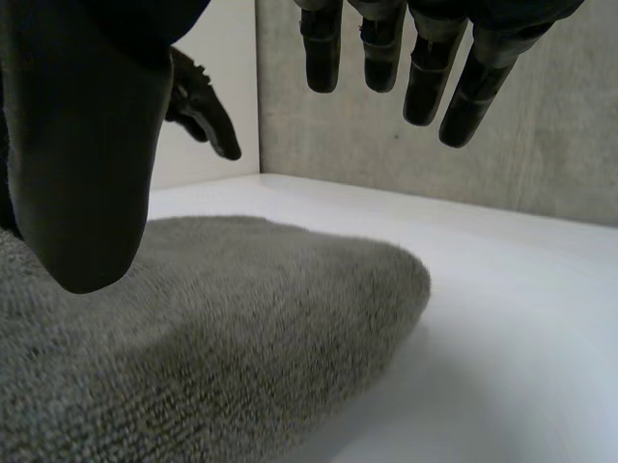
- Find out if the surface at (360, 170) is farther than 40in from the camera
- no
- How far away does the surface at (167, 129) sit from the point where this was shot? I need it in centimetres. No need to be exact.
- approx. 75cm
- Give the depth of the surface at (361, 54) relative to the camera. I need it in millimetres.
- approx. 689mm
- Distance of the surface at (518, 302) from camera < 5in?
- no
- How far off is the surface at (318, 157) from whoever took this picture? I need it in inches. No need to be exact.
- approx. 32in
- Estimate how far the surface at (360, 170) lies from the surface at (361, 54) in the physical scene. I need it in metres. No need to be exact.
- approx. 0.21m
